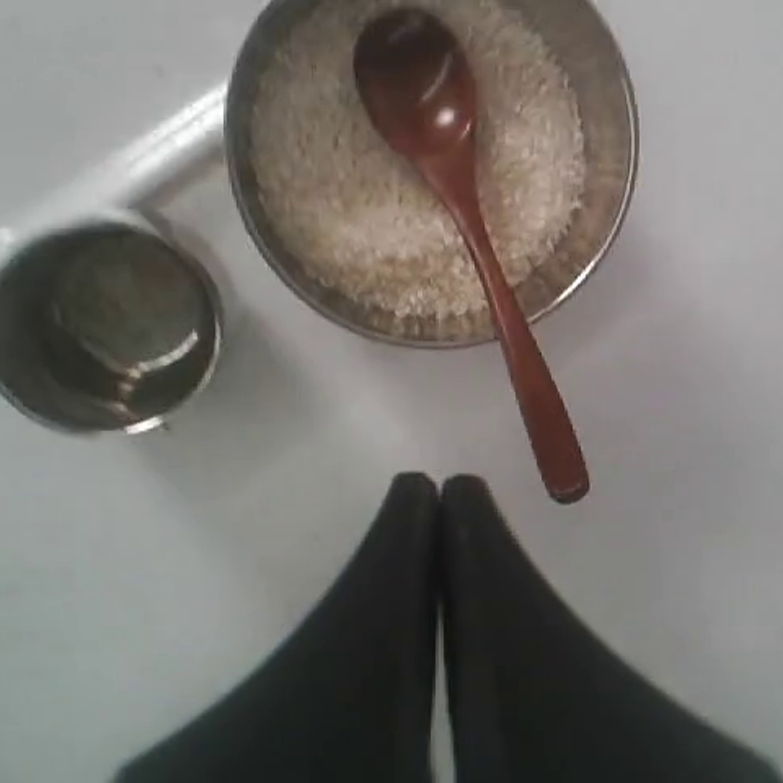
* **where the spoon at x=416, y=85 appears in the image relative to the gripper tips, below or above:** above
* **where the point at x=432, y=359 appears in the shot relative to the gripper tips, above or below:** above
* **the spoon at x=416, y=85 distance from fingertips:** 0.193m
